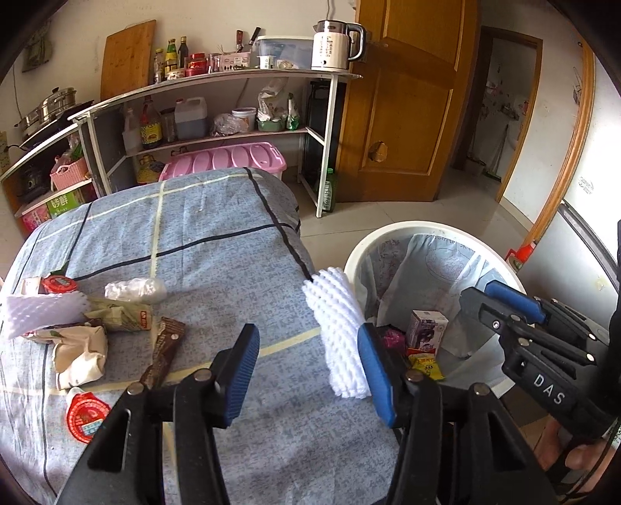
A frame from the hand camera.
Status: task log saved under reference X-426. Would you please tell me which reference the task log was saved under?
The task log was saved under reference X-426.
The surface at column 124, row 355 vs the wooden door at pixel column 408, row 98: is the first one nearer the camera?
yes
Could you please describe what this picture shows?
Black gripper jaws are holding a piece of white foam netting near a bin, beside a cloth-covered surface with wrappers on it, in a room with shelves and an open door.
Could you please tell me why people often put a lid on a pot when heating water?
A lid keeps heat and steam in, so the water boils sooner.
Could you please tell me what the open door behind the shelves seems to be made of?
Brown wood.
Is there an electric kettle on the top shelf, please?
Yes, there is.
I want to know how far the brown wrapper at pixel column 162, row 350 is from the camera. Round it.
16 centimetres
